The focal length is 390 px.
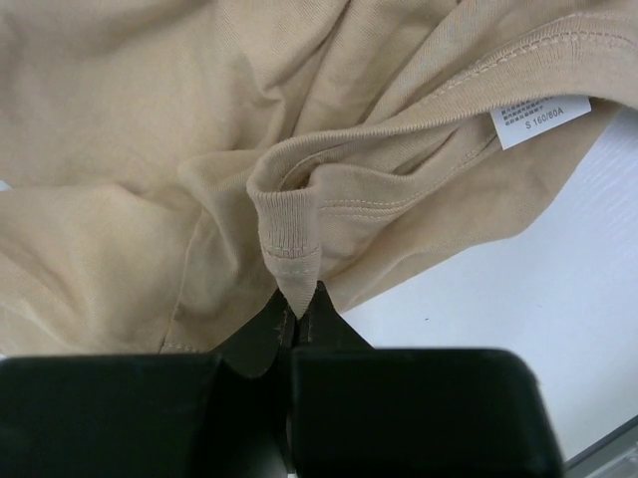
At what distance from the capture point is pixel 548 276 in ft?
0.633

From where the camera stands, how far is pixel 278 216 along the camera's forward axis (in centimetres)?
12.5

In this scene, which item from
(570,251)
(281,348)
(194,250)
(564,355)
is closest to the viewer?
(281,348)

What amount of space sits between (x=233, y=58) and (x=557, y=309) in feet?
0.636

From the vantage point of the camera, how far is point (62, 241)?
0.529 ft

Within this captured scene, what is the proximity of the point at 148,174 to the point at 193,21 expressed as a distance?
6.1cm

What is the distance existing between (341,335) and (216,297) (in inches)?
3.70

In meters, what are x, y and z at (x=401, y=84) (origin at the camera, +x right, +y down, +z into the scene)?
(0.028, -0.056, 0.141)

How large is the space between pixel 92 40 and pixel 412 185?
12.8cm

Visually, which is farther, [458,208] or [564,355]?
[564,355]

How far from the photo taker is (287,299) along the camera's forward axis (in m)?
0.118

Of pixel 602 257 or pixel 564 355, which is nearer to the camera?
pixel 602 257

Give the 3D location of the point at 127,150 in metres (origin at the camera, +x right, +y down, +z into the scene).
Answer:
(-0.080, -0.036, 0.158)

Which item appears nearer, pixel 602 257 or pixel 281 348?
pixel 281 348

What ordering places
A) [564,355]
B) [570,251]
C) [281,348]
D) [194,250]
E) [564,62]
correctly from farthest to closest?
[564,355] → [570,251] → [194,250] → [564,62] → [281,348]

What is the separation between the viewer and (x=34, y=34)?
135 mm

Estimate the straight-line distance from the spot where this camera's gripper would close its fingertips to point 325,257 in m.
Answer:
0.015

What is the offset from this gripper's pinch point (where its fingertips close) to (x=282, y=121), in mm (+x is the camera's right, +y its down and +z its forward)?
(-9, -64, 0)

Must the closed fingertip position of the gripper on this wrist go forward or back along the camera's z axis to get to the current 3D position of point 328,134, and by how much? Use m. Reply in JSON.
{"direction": "back", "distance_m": 0.020}

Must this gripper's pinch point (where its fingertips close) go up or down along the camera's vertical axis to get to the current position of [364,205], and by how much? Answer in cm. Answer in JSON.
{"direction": "up", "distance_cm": 3.1}

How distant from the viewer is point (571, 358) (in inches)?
8.38

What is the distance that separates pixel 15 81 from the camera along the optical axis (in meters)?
0.146

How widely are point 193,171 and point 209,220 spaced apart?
22 mm

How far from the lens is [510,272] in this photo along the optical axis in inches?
7.57

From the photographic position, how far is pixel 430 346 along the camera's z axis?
0.687 feet

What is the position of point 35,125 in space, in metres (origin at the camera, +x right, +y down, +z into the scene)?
(-0.115, -0.046, 0.155)

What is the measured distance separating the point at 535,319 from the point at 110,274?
207mm
